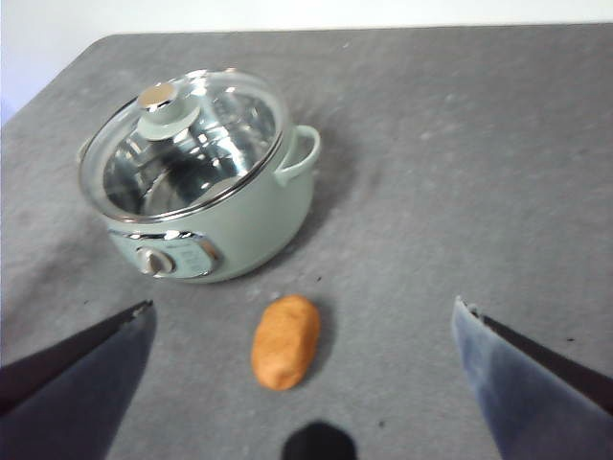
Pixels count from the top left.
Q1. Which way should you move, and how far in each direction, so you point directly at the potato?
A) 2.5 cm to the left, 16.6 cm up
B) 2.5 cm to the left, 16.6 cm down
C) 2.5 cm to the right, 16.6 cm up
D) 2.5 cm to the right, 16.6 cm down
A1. B)

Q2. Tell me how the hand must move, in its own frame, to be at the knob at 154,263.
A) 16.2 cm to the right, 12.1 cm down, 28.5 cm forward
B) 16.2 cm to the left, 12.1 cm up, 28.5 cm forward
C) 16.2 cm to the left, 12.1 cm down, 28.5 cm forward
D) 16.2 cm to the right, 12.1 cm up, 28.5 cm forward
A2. C)

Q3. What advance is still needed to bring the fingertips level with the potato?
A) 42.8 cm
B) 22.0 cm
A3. B)

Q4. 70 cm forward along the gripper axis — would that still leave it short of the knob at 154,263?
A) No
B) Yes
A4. A)

